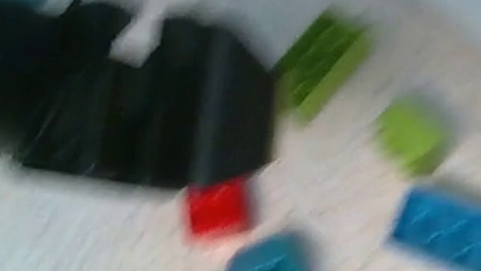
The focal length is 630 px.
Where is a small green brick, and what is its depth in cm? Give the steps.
Pixel: (328, 53)
Endpoints: (295, 41), (343, 83)
Size in pixels = sqrt((343 - 295)^2 + (83 - 41)^2) = 64 px
Real size ≈ 3.7 cm
Depth = focal length * real size / size in pixels = 630 * 3.7 / 64 = 36.4 cm
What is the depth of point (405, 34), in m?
0.370
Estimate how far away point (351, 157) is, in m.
0.347
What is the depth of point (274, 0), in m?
0.409
